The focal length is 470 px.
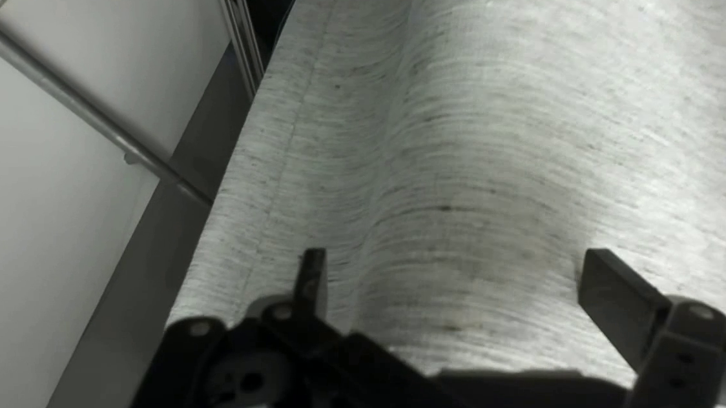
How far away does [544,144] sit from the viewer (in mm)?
185

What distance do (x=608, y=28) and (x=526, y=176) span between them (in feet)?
0.324

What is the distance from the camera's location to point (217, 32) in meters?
1.742

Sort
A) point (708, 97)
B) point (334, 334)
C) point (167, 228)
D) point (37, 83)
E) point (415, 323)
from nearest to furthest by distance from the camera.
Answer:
point (334, 334) < point (415, 323) < point (708, 97) < point (37, 83) < point (167, 228)

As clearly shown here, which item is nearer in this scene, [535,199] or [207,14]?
[535,199]

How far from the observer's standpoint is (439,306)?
0.160 m

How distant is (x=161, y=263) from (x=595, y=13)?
1.798 m

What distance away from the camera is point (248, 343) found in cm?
11.2

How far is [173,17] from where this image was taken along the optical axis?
1496 mm

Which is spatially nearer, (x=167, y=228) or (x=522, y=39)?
(x=522, y=39)

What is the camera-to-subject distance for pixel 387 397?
8.2cm

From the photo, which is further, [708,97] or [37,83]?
[37,83]

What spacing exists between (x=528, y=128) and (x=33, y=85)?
1.390 meters

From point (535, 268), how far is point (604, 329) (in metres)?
0.029

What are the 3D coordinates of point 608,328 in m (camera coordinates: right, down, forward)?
(0.074, 0.037, 0.143)

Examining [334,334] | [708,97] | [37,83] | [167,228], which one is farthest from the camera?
[167,228]

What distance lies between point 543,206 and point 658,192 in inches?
2.25

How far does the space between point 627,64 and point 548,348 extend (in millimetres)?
139

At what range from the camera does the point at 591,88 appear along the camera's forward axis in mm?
204

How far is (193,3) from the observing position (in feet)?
5.144

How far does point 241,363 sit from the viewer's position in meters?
0.111

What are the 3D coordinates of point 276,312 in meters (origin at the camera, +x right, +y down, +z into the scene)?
(-0.021, 0.026, 0.115)

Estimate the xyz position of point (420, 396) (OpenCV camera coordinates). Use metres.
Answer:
(0.010, 0.033, 0.080)
